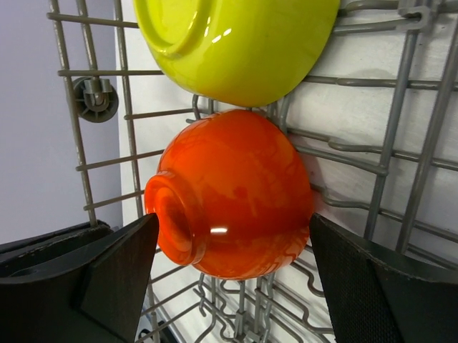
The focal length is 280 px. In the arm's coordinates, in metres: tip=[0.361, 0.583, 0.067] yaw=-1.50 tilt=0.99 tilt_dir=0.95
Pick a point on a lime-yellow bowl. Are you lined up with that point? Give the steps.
Lime-yellow bowl: at (240, 53)
Where the gripper would land, going straight down: (232, 209)
Gap right in the image ≈ 0.016 m
Gap up in the image ≈ 0.075 m
Image right, in the arm's axes = (cos(yaw), sin(yaw)) = (cos(-1.50), sin(-1.50)) = (0.071, -0.997)
Image up, in the arm's axes = (-sin(yaw), cos(yaw)) = (0.997, 0.071)
Move = gap right · image right + gap up · image up = 0.016 · (0.071, -0.997) + 0.075 · (0.997, 0.071) = (0.076, -0.011) m
New position = tip + move = (0.361, 0.583) + (0.076, -0.011) = (0.437, 0.572) m
Length of the move = √(0.076² + (-0.011)²) = 0.077 m
Lined up (within 0.02 m)? 0.077 ≥ 0.02, so no
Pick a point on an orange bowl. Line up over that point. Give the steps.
Orange bowl: at (230, 192)
Where the gripper would land, going straight down: (232, 209)
Gap right in the image ≈ 0.013 m
Gap up in the image ≈ 0.016 m
Image right, in the arm's axes = (cos(yaw), sin(yaw)) = (cos(-1.50), sin(-1.50)) = (0.071, -0.997)
Image up, in the arm's axes = (-sin(yaw), cos(yaw)) = (0.997, 0.071)
Move = gap right · image right + gap up · image up = 0.013 · (0.071, -0.997) + 0.016 · (0.997, 0.071) = (0.017, -0.012) m
New position = tip + move = (0.361, 0.583) + (0.017, -0.012) = (0.378, 0.571) m
Length of the move = √(0.017² + (-0.012)²) = 0.021 m
Already lined up (within 0.02 m)? 0.021 ≥ 0.02, so no
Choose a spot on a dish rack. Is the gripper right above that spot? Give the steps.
Dish rack: at (280, 306)
Where the gripper would land, going straight down: (232, 209)
Gap right in the image ≈ 0.006 m
Gap up in the image ≈ -0.083 m
Image right, in the arm's axes = (cos(yaw), sin(yaw)) = (cos(-1.50), sin(-1.50)) = (0.071, -0.997)
Image up, in the arm's axes = (-sin(yaw), cos(yaw)) = (0.997, 0.071)
Move = gap right · image right + gap up · image up = 0.006 · (0.071, -0.997) + (-0.083) · (0.997, 0.071) = (-0.082, -0.012) m
New position = tip + move = (0.361, 0.583) + (-0.082, -0.012) = (0.279, 0.571) m
Length of the move = √((-0.082)² + (-0.012)²) = 0.083 m
Lined up (within 0.02 m)? 0.083 ≥ 0.02, so no
